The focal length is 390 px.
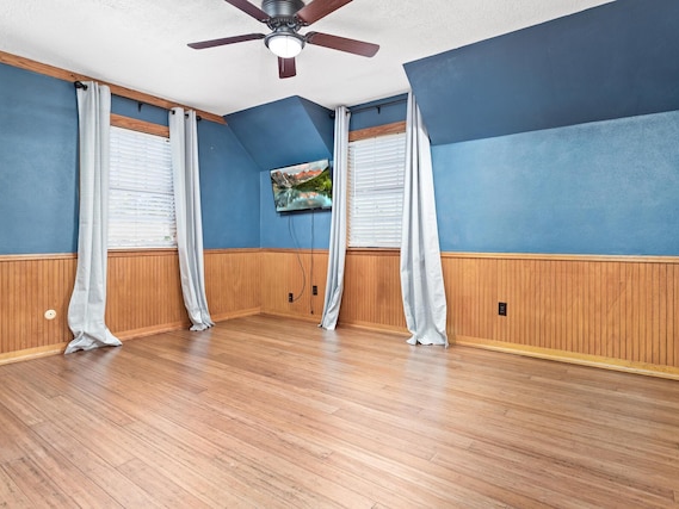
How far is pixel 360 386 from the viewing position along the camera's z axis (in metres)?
2.73

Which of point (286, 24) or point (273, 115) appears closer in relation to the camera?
point (286, 24)

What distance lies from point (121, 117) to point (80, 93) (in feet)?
1.41

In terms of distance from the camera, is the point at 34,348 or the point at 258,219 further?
the point at 258,219

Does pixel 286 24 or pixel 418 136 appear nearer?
pixel 286 24

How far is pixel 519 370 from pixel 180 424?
8.12 ft

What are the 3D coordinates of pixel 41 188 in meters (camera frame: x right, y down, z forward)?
(-2.62, -0.58, 3.47)

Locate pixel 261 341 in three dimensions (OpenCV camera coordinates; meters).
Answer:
(-0.78, 0.87, 3.94)

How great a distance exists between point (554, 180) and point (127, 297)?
4.24 m

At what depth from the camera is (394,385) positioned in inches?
108

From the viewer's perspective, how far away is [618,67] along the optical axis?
282 centimetres

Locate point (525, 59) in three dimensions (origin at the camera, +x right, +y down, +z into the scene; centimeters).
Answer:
(143, -150, 301)

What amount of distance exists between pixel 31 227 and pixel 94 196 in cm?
56

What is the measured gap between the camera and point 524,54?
9.78ft

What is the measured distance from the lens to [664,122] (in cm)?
296

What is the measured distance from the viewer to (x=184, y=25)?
2.77 m

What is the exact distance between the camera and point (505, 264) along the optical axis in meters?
3.62

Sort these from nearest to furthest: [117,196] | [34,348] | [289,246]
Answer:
[34,348] < [117,196] < [289,246]

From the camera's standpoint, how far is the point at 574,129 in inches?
130

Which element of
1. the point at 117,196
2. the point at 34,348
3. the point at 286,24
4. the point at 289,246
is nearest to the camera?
the point at 286,24

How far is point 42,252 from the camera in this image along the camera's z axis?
3475 mm

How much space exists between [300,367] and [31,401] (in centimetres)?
175

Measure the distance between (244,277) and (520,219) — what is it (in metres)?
3.43
